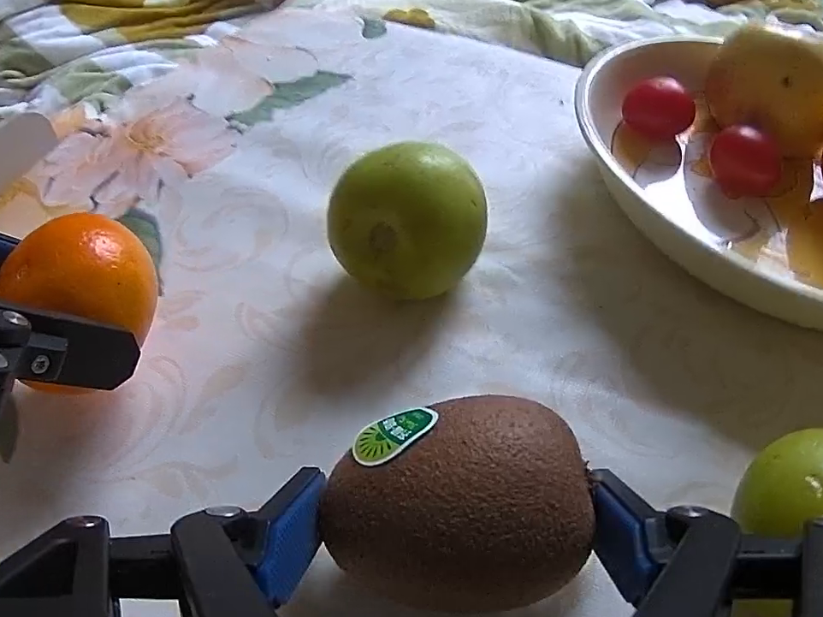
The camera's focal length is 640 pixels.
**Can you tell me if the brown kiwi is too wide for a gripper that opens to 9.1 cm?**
No.

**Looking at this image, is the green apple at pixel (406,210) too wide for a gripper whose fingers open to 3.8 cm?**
Yes.

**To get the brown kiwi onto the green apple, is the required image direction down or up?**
up

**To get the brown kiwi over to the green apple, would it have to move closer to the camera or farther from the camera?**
farther

